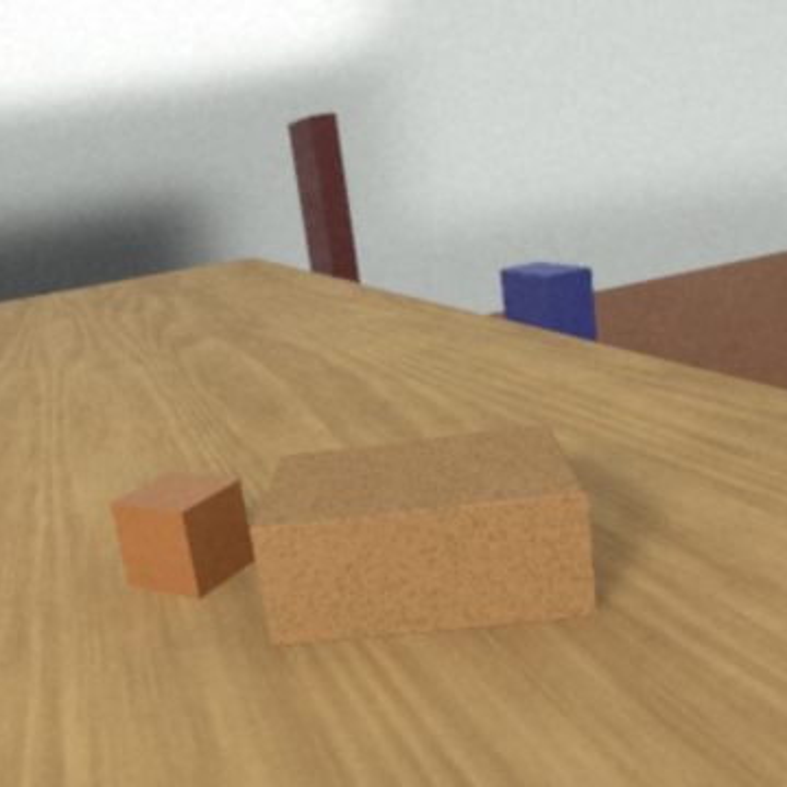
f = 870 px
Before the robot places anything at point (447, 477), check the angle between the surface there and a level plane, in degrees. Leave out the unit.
0
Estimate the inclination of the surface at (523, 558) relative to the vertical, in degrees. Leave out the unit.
0
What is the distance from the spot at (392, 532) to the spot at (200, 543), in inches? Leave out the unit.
3.7
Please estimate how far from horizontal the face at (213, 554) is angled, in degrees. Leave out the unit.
90
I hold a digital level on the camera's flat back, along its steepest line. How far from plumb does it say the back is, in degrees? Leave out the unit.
15
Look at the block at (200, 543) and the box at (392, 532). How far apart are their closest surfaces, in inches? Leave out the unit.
0.7
